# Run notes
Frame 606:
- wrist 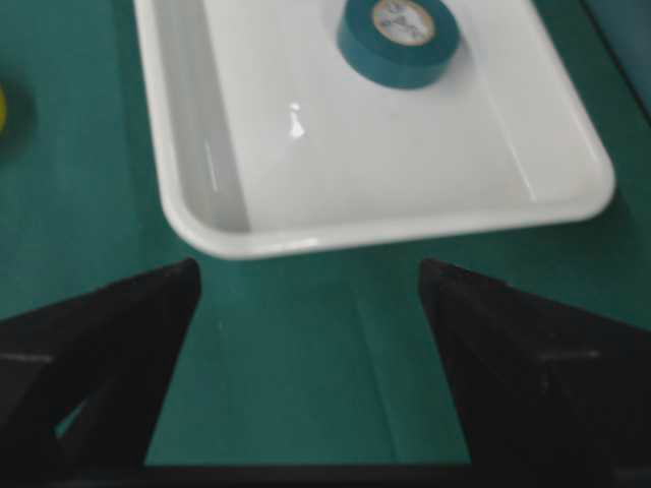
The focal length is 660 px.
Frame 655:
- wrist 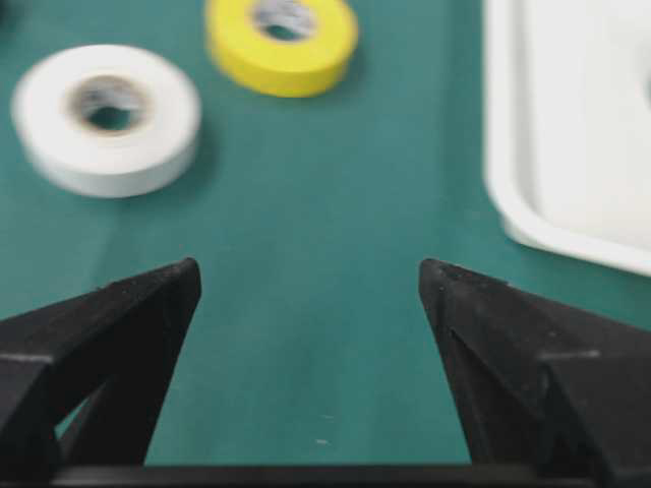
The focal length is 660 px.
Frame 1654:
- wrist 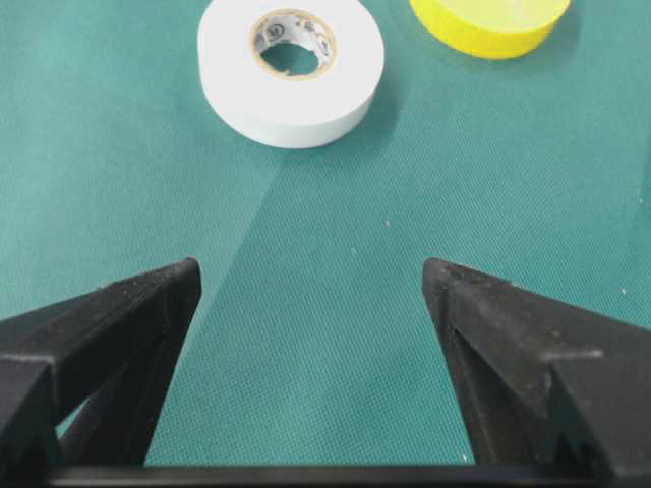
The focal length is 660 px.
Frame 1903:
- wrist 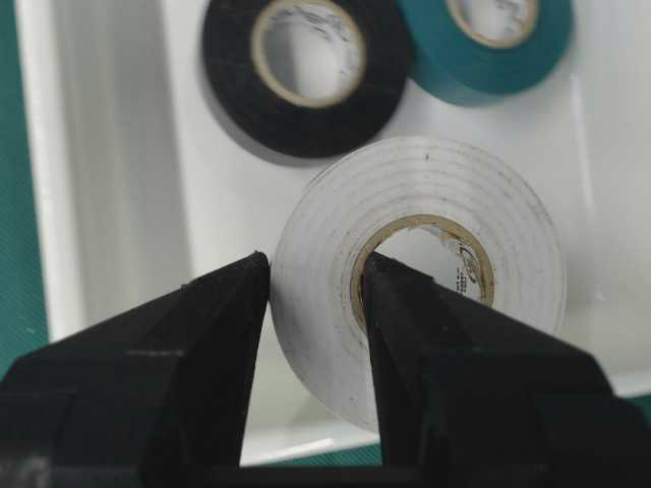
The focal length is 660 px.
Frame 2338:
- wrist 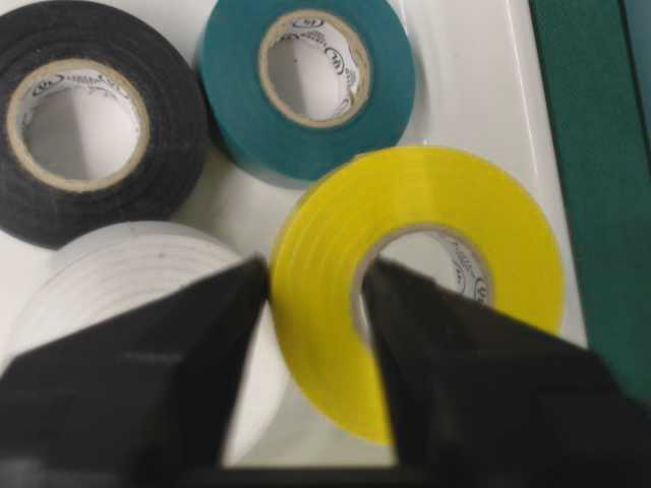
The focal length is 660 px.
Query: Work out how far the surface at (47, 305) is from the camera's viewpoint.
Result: 18.2 centimetres
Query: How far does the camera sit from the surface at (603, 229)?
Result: 27.5 centimetres
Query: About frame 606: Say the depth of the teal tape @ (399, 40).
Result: 40.1 centimetres
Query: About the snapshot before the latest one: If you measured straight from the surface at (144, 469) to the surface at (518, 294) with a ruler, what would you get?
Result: 9.6 centimetres
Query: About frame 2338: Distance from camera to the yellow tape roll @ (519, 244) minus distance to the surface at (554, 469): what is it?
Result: 7.1 centimetres
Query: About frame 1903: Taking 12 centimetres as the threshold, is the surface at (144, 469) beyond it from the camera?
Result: no
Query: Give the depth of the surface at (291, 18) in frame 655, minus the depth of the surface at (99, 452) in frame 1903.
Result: 28.8 centimetres
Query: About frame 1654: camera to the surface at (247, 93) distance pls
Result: 26.2 centimetres
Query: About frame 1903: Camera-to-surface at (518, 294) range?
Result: 14.7 centimetres
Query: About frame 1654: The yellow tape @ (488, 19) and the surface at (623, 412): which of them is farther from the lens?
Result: the yellow tape @ (488, 19)
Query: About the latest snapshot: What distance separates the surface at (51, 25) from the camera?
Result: 18.5 centimetres
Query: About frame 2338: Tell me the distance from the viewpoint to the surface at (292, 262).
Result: 14.4 centimetres
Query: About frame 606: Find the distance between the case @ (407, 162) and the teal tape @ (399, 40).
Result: 8.7 centimetres
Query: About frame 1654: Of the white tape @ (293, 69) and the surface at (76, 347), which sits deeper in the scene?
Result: the white tape @ (293, 69)
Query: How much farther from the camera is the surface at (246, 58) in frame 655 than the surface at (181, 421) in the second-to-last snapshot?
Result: 23.8 centimetres
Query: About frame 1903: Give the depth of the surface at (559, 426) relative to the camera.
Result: 7.8 centimetres
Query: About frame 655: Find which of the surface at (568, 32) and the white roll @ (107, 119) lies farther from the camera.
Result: the surface at (568, 32)
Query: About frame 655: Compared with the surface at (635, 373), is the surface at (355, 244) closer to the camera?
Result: no
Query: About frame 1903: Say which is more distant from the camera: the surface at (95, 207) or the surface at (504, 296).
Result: the surface at (95, 207)
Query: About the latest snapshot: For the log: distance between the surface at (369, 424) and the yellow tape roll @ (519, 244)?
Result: 5.2 centimetres
